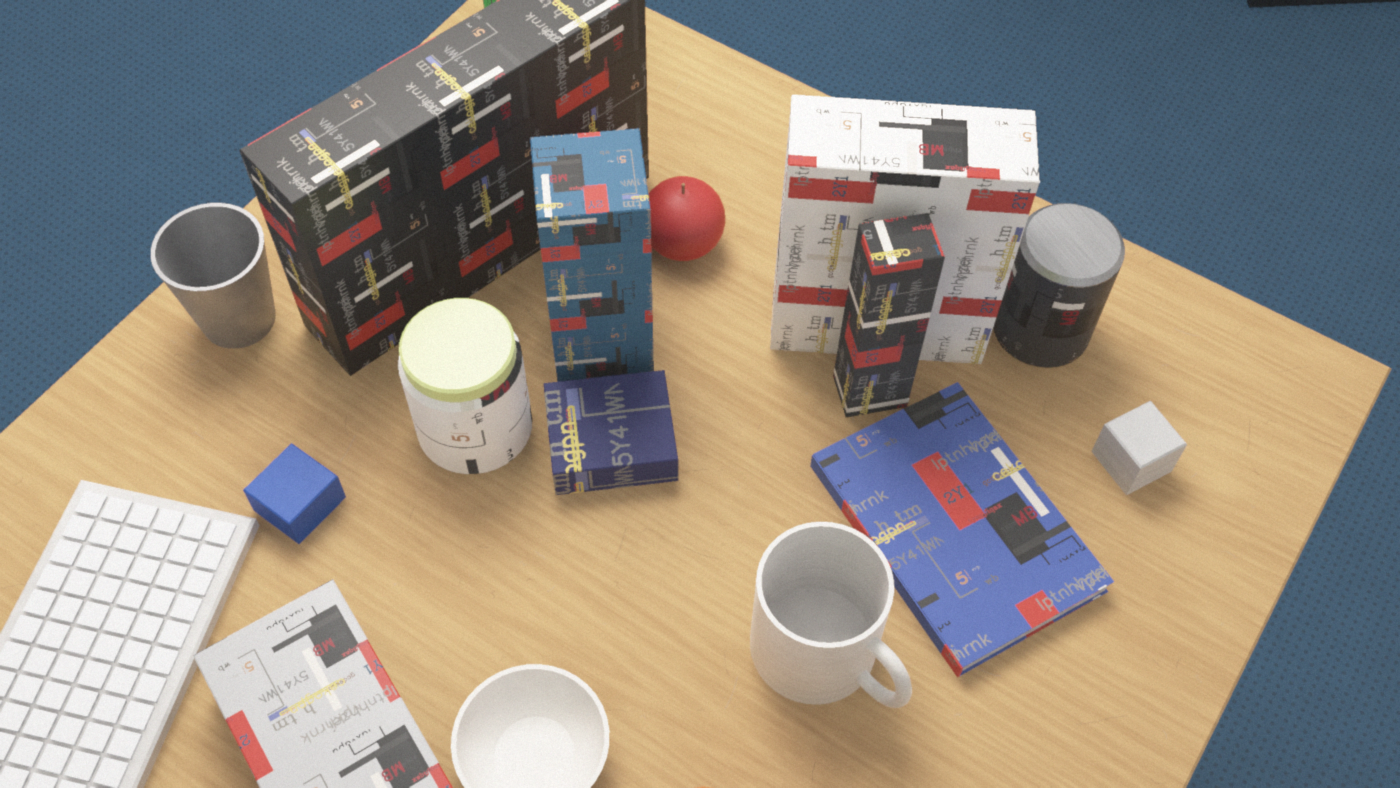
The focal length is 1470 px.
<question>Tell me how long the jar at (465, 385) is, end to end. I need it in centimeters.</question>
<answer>around 12.6 cm</answer>
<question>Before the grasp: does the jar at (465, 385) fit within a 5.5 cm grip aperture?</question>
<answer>no</answer>
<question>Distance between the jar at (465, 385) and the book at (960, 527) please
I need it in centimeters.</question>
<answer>around 35.0 cm</answer>
